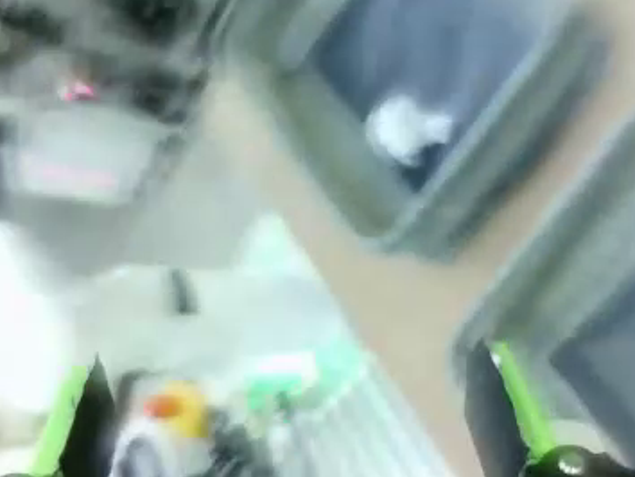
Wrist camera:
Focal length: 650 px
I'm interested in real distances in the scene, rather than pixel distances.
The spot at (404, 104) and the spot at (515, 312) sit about 19.2 centimeters from each other.
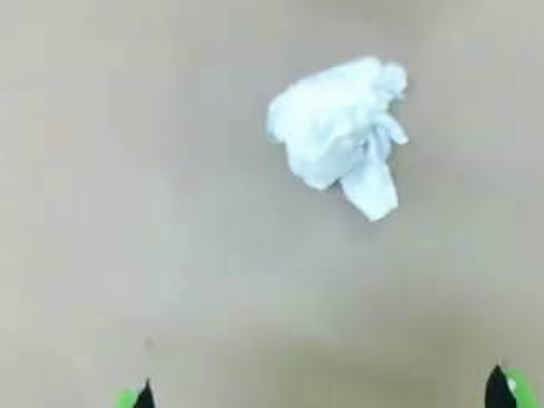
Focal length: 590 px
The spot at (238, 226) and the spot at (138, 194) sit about 4.7 centimeters from each other.
